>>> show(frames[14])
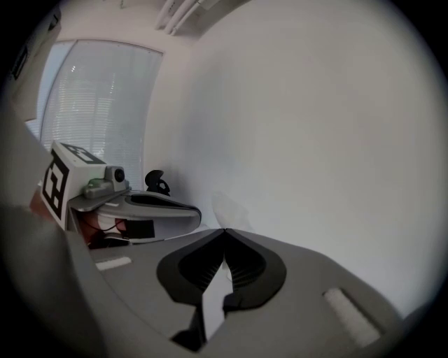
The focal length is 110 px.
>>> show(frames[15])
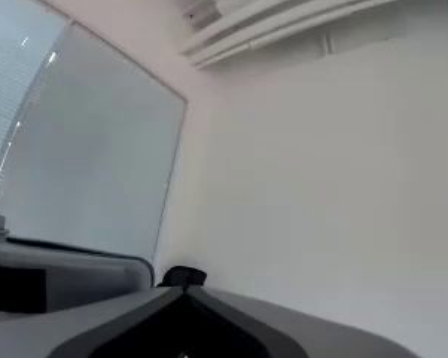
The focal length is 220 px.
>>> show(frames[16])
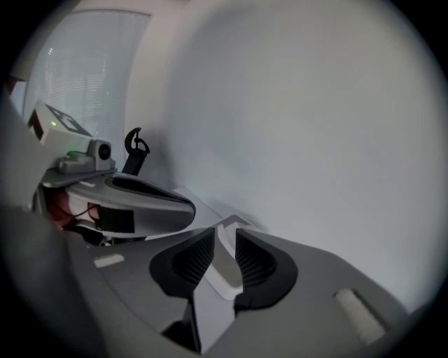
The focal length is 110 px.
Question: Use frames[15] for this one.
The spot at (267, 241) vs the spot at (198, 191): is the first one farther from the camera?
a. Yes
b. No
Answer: b.

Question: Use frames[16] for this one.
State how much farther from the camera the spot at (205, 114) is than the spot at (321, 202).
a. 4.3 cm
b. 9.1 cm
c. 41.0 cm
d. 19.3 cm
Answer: d.

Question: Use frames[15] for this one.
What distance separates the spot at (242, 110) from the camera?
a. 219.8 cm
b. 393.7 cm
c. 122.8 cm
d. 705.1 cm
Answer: a.

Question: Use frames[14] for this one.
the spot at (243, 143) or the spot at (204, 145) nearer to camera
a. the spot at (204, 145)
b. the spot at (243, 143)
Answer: b.

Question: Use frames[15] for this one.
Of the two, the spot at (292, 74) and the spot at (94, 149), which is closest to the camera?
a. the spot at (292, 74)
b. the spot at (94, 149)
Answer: b.

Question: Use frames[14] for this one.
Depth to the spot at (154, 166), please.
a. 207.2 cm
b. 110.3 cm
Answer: b.

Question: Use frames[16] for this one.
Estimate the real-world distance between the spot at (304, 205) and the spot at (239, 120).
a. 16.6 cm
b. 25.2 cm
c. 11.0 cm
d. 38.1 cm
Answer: b.

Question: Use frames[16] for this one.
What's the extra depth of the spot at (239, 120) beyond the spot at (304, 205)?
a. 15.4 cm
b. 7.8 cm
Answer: b.

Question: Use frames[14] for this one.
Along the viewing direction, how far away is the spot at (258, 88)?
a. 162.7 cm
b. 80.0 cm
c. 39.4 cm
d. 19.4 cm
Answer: c.

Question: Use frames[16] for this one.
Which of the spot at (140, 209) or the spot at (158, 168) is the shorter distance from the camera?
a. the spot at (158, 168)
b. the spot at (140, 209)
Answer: b.

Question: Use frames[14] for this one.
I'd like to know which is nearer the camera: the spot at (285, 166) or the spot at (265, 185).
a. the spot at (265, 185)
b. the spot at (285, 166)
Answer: b.

